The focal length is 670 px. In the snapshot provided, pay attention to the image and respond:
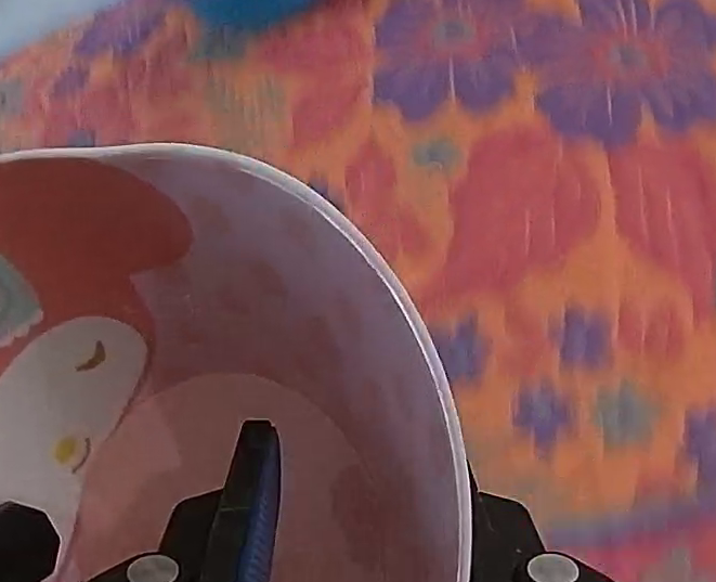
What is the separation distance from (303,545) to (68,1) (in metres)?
0.57

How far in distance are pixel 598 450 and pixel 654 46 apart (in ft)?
0.65

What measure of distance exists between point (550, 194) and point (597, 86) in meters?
0.07

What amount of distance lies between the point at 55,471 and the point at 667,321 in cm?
21.4

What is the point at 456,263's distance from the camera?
0.28 metres

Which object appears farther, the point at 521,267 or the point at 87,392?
the point at 521,267

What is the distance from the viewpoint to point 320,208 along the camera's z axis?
0.10 meters

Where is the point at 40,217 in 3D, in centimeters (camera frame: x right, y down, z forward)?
(-6.6, -1.5, 12.8)

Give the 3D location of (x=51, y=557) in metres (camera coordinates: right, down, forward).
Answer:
(-0.066, 0.059, 0.126)

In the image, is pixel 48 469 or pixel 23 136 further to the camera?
pixel 23 136

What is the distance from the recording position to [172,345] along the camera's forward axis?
0.508 ft

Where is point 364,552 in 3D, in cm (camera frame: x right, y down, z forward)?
(0.2, 5.3, 12.8)

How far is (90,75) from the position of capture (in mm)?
442

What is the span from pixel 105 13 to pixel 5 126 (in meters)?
0.12

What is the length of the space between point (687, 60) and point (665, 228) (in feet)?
0.31

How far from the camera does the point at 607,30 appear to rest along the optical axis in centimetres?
30.5

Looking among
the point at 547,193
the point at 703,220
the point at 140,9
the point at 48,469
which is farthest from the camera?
the point at 140,9

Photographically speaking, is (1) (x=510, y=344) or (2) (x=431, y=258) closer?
(1) (x=510, y=344)

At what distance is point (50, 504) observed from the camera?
0.15 meters

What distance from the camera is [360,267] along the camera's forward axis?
9.6 cm

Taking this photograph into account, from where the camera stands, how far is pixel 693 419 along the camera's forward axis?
0.711 ft

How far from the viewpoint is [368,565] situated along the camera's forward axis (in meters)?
0.13

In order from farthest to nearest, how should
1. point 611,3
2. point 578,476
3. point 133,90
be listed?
point 133,90, point 611,3, point 578,476
